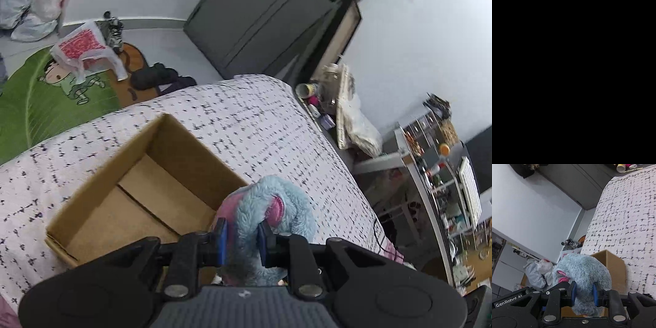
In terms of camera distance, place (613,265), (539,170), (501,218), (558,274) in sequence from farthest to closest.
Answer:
1. (539,170)
2. (501,218)
3. (613,265)
4. (558,274)

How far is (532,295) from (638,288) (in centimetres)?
25.4

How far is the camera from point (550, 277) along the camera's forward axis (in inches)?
53.43

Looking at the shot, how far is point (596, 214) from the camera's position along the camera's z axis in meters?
0.522

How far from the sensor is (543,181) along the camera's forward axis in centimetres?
134.3

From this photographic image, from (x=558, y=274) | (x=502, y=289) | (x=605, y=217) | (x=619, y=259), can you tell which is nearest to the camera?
(x=558, y=274)

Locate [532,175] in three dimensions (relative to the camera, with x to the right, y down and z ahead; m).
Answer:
(-0.542, -0.896, 1.245)

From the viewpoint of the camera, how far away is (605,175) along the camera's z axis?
3.445 ft

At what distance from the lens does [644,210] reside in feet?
1.054

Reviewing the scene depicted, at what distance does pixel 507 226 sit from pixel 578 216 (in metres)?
0.936

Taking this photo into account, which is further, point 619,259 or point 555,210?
point 555,210

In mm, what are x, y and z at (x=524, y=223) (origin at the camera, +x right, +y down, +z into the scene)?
(-550, -250, 1207)

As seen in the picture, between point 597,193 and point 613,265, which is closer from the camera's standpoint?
point 613,265

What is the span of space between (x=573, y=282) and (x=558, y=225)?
137.6cm

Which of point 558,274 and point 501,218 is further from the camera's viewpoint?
point 501,218

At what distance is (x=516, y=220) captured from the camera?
1.158 metres

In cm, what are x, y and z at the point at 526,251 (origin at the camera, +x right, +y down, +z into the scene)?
(-57.2, 5.1, 134.3)

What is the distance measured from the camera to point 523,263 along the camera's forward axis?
7.445 feet

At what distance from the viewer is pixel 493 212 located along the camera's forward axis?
99.5 centimetres

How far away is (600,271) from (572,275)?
0.112ft

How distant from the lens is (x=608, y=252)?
0.252 m

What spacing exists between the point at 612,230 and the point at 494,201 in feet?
4.039

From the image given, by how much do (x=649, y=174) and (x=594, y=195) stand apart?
3.445 ft
